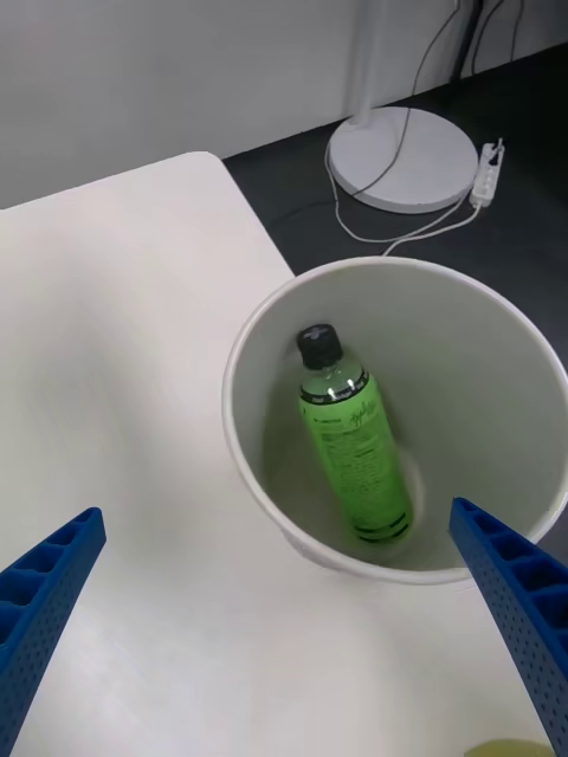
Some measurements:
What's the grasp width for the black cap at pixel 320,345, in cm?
About 2.9 cm.
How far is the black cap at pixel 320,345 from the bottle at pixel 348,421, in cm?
About 6.0 cm.
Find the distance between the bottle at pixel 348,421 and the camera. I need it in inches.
About 13.5 in.
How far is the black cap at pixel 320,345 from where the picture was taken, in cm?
About 34.6 cm.
